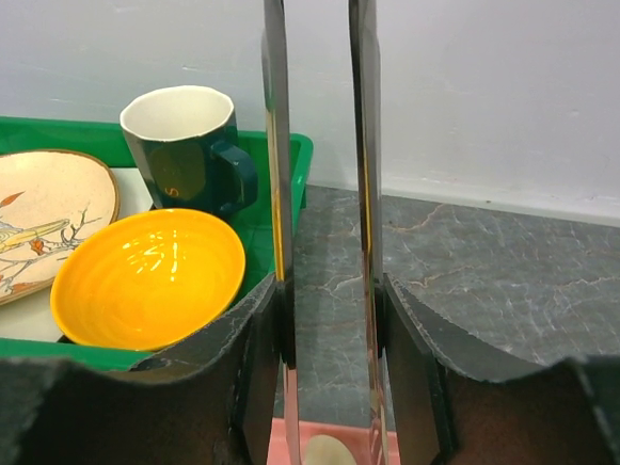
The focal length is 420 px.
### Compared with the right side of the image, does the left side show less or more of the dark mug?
More.

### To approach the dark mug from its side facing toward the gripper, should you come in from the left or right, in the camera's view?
Right.

